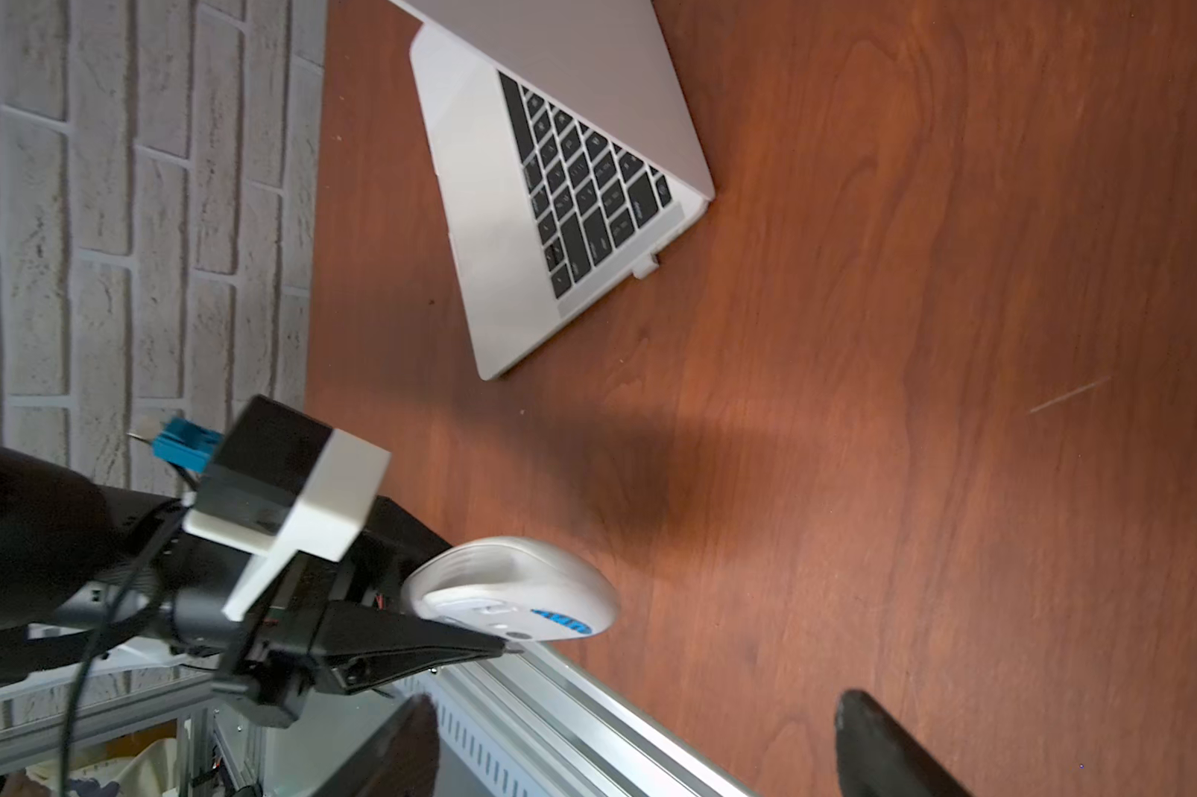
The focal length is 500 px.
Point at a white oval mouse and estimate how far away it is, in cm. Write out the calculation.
Position in the image: (514, 588)
Edge pixels: (424, 565), (617, 613)
Size in the image = √((617 − 424)² + (613 − 565)²) = 199 px
Actual size ≈ 9.4 cm
Depth = focal length × actual size ÷ size in the image = 500 × 9.4 ÷ 199 = 23.6 cm
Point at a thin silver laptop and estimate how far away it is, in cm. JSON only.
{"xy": [574, 178], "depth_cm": 32.6}
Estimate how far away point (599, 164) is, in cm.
31.1
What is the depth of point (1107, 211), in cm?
17.3
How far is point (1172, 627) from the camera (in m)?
0.164
